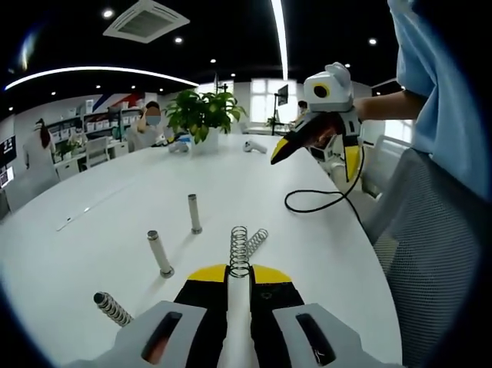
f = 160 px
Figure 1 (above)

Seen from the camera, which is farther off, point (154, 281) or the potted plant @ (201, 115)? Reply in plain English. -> Looks like the potted plant @ (201, 115).
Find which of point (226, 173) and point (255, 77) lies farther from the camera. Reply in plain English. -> Point (255, 77) is farther.
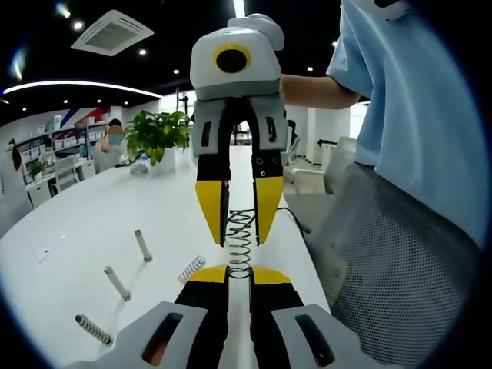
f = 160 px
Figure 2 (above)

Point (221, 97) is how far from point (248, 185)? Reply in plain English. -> My estimate is 17.4 inches.
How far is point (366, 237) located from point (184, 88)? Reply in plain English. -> About 238.0 inches apart.
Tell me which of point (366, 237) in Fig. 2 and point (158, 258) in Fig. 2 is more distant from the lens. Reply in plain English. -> It would be point (158, 258) in Fig. 2.
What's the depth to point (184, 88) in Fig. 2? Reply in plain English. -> Looks like 178.1 inches.
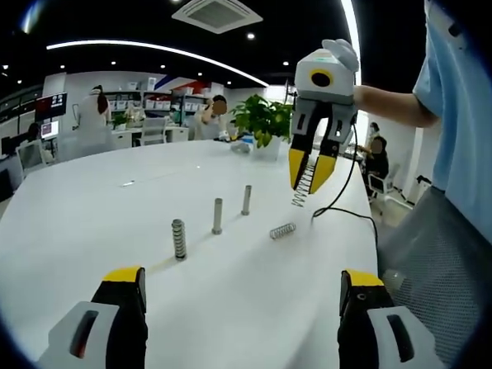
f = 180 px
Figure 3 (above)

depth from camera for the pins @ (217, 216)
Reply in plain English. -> Roughly 10.1 inches from the viewpoint.
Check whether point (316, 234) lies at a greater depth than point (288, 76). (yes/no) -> No.
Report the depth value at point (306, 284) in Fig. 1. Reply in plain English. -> Somewhere near 5.6 inches.
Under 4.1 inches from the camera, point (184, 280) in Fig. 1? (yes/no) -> No.
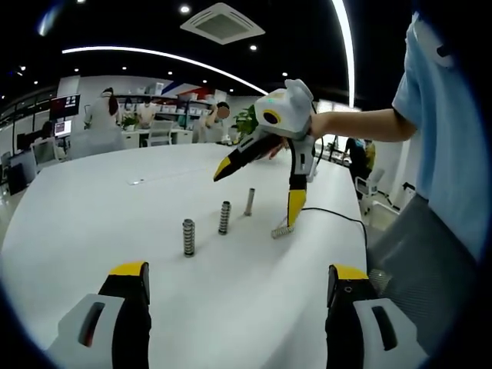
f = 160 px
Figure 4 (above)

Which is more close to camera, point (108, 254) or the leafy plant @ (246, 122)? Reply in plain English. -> Point (108, 254) is nearer.
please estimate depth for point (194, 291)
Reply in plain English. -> Looks like 6.2 inches.
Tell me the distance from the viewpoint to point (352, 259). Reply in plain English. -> Approximately 9.2 inches.
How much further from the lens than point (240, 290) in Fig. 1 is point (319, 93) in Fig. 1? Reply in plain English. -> Point (319, 93) in Fig. 1 sits 2.3 inches further back.
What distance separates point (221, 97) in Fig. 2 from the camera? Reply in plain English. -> Maybe 5.2 inches.
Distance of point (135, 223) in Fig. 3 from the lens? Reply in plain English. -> About 10.0 inches.
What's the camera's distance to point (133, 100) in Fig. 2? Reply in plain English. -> Somewhere near 184.3 inches.
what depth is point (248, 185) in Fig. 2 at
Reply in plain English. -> Estimated at 22.3 inches.
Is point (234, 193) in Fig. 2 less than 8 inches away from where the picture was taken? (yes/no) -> No.
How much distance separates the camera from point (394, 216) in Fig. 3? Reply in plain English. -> Depth: 81.4 inches.
